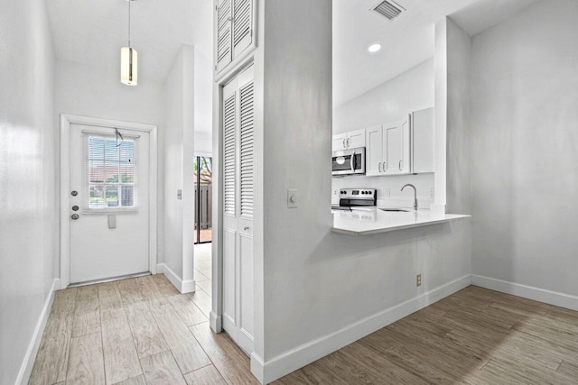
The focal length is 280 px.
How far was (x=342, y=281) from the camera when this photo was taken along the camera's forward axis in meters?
2.01

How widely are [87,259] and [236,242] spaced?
8.45 ft

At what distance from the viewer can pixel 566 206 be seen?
274cm

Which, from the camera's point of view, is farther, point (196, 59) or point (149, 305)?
point (196, 59)

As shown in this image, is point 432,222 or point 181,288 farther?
point 181,288

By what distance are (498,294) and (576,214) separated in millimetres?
1085

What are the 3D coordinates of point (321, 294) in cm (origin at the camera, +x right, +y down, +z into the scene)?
(21, 68, 190)

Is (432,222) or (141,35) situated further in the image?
(141,35)

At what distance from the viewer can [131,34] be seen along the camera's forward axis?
301cm

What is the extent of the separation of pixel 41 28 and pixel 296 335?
121 inches

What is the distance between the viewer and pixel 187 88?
3191 millimetres

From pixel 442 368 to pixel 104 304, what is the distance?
3011 mm

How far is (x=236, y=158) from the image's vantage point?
2086 millimetres

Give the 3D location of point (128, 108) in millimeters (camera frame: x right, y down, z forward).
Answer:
(-2090, -1095, 3697)

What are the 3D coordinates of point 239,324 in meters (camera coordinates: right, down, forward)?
(-0.35, 0.94, 2.02)

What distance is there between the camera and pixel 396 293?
242 cm

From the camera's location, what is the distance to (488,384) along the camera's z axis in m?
1.65

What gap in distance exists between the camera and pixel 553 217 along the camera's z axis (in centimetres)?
282

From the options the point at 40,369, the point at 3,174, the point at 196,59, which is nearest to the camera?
the point at 3,174

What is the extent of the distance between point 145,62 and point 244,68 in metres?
2.25

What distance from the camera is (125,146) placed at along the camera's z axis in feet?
12.4

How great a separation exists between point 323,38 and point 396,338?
7.34 ft

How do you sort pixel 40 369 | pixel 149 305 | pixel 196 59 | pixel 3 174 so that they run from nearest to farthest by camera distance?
1. pixel 3 174
2. pixel 40 369
3. pixel 149 305
4. pixel 196 59
